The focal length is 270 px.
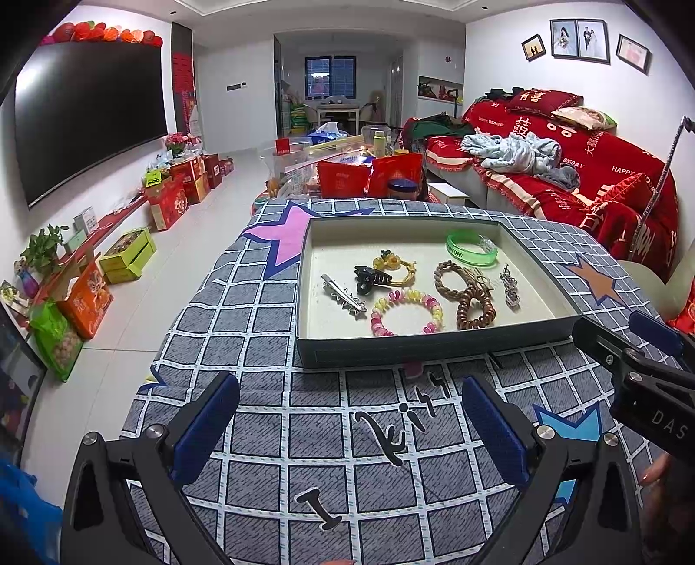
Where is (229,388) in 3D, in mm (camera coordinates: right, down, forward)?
(-48, 36, 94)

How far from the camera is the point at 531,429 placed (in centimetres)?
6.2

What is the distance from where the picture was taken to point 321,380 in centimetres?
20.3

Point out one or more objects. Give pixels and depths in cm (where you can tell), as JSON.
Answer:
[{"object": "silver hair clip", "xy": [342, 298], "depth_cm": 26.8}, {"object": "shallow grey tray", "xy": [434, 347], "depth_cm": 20.3}, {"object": "green bangle", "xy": [471, 250]}]

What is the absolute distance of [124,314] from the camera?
1019 millimetres

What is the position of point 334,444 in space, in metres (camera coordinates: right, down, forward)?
(-0.011, 0.100, 0.162)

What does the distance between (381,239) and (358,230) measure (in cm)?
3.4

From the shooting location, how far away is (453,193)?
5.347ft

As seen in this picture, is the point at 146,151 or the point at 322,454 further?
the point at 146,151

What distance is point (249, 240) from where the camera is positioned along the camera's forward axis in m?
0.373

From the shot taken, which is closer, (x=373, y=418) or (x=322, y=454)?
(x=322, y=454)

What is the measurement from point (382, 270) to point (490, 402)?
0.236 m

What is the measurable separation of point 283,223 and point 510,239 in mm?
356

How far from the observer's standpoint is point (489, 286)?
283 mm

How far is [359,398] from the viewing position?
19.1 centimetres

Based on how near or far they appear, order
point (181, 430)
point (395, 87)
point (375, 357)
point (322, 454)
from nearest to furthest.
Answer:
1. point (181, 430)
2. point (322, 454)
3. point (375, 357)
4. point (395, 87)

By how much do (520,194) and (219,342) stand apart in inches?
57.38

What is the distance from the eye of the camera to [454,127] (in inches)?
92.41
